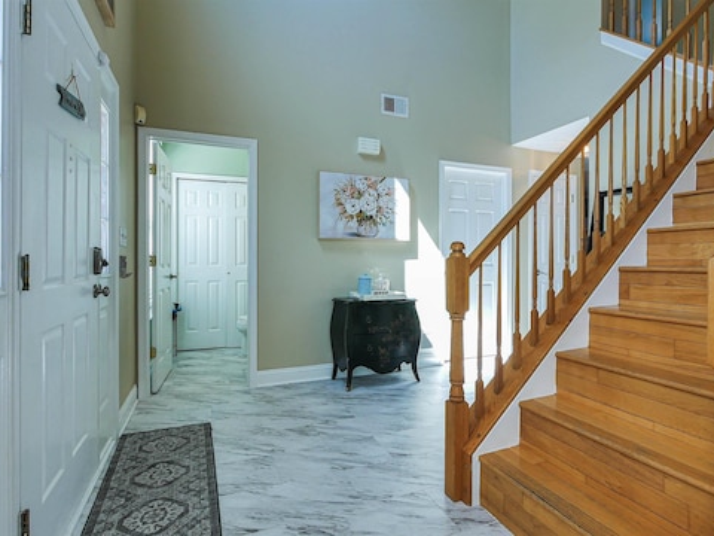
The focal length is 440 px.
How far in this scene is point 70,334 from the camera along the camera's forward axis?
176 cm

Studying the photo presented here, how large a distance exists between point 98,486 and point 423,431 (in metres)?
1.70

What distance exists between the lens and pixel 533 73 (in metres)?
4.30

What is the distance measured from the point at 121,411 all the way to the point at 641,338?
2.87m

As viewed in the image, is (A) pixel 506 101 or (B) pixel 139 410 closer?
(B) pixel 139 410

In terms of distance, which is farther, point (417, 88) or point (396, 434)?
point (417, 88)

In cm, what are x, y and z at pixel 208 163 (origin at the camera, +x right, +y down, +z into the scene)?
(-173, -123, 524)

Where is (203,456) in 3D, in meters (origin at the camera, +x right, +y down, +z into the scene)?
(-0.80, 0.98, 2.33)

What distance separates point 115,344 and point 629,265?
283 cm

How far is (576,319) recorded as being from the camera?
84.1 inches

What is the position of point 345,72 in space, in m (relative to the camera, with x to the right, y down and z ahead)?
(-0.09, -1.73, 3.91)

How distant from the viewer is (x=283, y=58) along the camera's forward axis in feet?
12.2

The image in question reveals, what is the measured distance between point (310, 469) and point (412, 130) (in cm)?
311

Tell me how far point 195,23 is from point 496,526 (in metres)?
3.84

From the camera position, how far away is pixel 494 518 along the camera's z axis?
1742mm

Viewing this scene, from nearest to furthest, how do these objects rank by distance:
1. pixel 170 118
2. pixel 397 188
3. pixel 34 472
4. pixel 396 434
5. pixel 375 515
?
pixel 34 472, pixel 375 515, pixel 396 434, pixel 170 118, pixel 397 188

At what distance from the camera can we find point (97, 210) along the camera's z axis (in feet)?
6.74

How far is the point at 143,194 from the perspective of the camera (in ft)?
10.8

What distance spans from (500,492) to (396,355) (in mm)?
1905

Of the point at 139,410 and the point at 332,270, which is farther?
the point at 332,270

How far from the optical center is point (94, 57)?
2043 mm

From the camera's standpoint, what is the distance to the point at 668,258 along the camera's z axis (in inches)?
89.1

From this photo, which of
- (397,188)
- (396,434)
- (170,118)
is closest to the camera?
(396,434)
